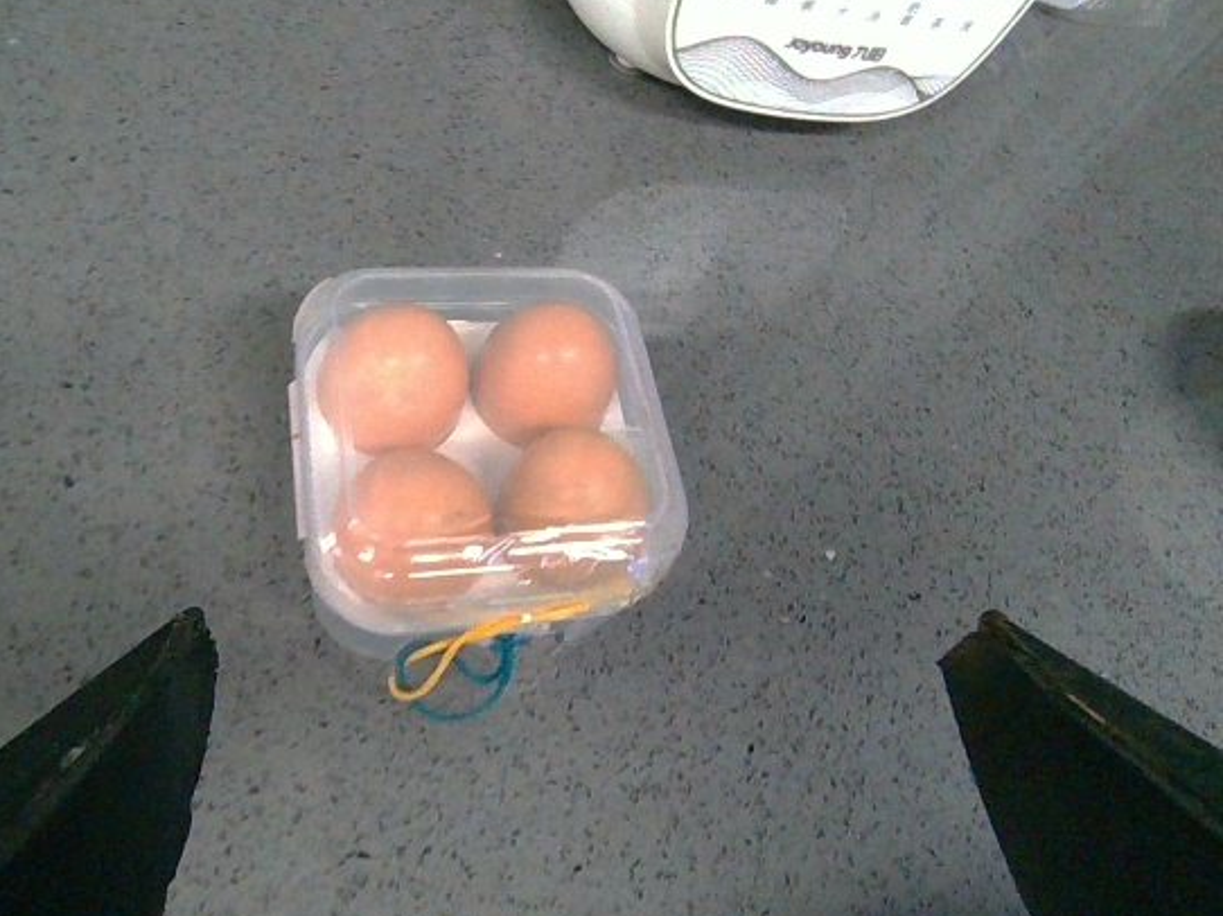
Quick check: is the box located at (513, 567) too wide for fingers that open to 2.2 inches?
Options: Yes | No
Yes
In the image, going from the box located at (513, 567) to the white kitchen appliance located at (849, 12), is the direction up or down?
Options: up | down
up
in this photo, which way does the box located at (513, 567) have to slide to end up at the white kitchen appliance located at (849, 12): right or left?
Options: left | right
right
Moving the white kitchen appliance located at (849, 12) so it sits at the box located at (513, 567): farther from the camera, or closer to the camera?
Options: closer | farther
closer
